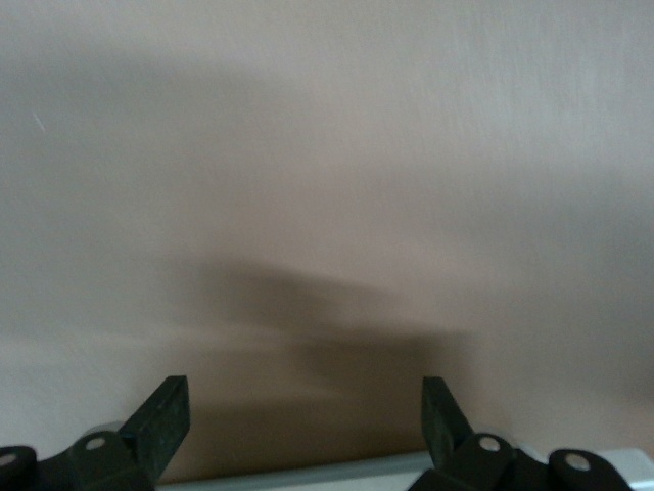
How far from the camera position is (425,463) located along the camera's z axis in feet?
0.735

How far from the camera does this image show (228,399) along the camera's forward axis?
0.215m

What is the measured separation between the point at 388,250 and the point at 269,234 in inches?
2.17

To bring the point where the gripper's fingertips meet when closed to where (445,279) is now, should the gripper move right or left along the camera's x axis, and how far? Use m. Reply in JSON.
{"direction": "right", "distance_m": 0.065}

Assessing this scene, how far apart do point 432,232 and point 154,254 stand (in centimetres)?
12.8

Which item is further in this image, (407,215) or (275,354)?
(275,354)

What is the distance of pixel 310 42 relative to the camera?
15.0cm

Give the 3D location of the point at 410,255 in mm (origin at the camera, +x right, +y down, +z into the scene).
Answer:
(37, 2, 184)

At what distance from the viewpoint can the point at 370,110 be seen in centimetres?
15.9

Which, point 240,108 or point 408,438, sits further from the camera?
point 408,438

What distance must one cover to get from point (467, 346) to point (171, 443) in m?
0.144

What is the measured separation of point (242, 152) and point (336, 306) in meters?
0.084

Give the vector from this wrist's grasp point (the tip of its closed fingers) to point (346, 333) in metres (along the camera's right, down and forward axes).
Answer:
(0.019, -0.020, 0.035)

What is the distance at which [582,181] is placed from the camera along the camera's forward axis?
6.76 inches

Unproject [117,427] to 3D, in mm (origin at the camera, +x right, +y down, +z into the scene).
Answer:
(-120, 100, 221)

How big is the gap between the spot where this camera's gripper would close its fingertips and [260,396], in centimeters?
6.0

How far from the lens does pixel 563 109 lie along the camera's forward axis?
160 mm

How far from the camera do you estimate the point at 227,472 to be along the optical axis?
237 mm

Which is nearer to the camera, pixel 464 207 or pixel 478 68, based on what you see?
pixel 478 68

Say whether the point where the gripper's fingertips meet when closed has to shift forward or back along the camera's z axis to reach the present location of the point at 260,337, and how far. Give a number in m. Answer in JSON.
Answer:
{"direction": "forward", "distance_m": 0.036}

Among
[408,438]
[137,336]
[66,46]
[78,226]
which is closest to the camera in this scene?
[66,46]

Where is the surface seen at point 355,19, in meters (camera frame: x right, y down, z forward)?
(0.009, -0.086, 0.147)

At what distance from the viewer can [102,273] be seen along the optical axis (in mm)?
186

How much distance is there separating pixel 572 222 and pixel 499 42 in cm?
8.6

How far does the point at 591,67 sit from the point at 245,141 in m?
0.140

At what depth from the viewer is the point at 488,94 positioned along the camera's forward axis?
158 mm

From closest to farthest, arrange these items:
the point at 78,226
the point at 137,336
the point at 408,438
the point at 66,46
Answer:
1. the point at 66,46
2. the point at 78,226
3. the point at 137,336
4. the point at 408,438
